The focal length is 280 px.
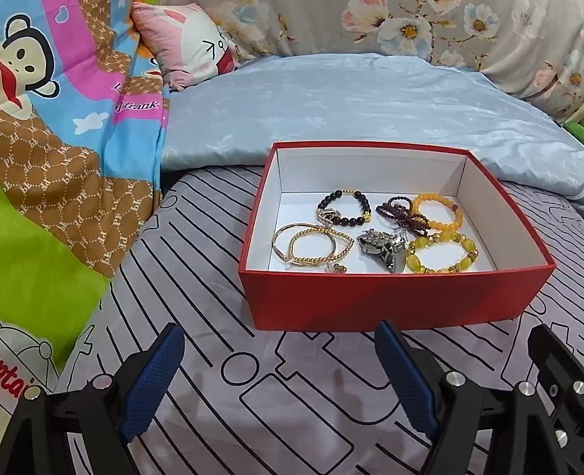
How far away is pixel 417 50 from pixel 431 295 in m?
1.12

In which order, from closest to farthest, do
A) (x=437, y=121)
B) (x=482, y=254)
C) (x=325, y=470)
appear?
(x=325, y=470) → (x=482, y=254) → (x=437, y=121)

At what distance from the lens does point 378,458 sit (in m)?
0.12

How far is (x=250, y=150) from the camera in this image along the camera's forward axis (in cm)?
35.0

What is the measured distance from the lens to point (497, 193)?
21.7 cm

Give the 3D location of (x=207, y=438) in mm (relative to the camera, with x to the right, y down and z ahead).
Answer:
(-51, 125, 135)

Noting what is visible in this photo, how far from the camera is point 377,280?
14.6 cm

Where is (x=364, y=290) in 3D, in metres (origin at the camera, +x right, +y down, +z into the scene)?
(0.041, 0.030, 0.153)

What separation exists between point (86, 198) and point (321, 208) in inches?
12.11

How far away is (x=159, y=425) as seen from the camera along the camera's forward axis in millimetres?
137

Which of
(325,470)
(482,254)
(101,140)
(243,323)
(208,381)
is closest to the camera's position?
(325,470)

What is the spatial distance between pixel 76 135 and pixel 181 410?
0.40m

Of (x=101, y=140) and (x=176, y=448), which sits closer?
(x=176, y=448)

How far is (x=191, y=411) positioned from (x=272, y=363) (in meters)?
0.07

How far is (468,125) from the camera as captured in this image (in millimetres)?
423

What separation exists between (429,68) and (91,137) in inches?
41.42

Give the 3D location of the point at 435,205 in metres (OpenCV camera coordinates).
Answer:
(0.169, -0.039, 0.294)

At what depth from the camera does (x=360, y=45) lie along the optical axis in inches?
34.11

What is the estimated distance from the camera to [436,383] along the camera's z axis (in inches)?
2.71

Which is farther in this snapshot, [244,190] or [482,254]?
[244,190]

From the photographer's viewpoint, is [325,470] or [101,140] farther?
[101,140]

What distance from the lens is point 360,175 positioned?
303 mm

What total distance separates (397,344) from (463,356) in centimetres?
12.3
